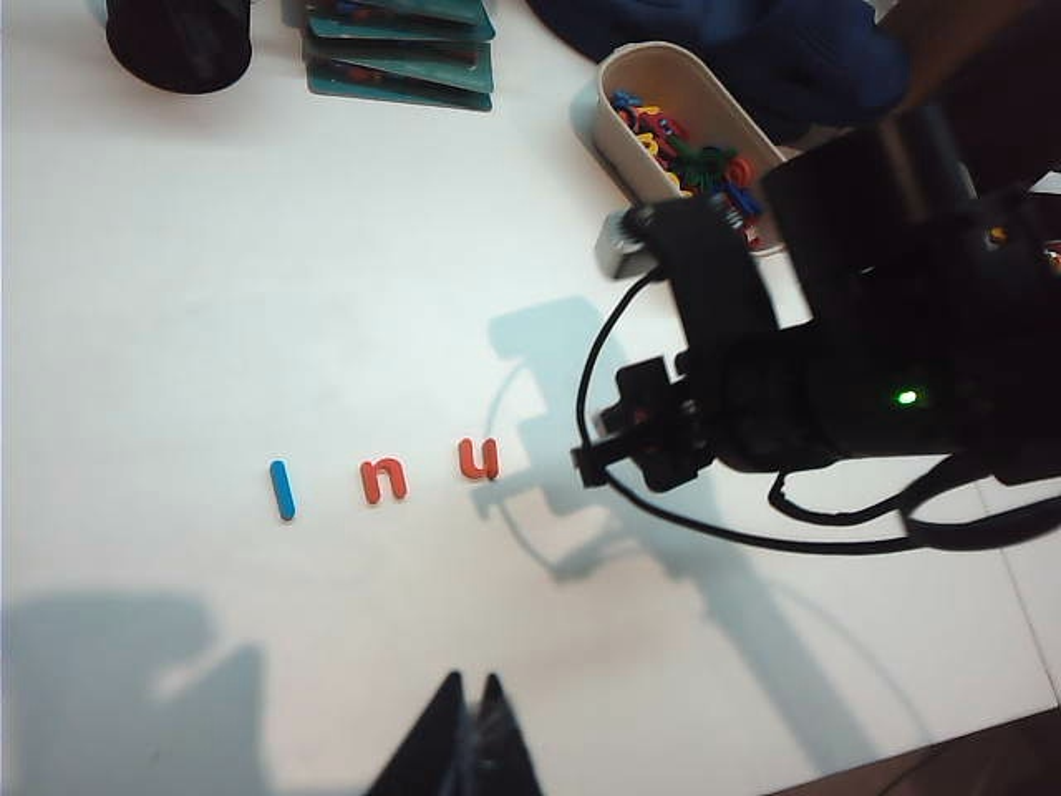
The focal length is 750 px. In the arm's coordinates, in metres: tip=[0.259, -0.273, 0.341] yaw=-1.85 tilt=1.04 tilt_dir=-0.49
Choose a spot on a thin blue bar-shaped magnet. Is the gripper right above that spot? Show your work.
Thin blue bar-shaped magnet: at (285, 501)
Spot straight below the gripper: (297, 774)
Offset right in the picture: about -0.029 m
Offset up in the picture: about 0.127 m
Picture right, in the arm's axes = (cos(yaw), sin(yaw)) = (cos(-1.85), sin(-1.85)) = (-0.276, -0.961)
Picture up, in the arm's axes = (-sin(yaw), cos(yaw)) = (0.961, -0.276)
Move = offset right * picture right + offset up * picture up = -0.029 * (-0.276, -0.961) + 0.127 * (0.961, -0.276) = (0.130, -0.007) m
New position = tip + move = (0.259, -0.273) + (0.130, -0.007) = (0.389, -0.280) m
Distance to move = sqrt(0.130^2 + (-0.007)^2) = 0.130 m
Lined up (within 0.02 m)? 0.130 >= 0.02, so no
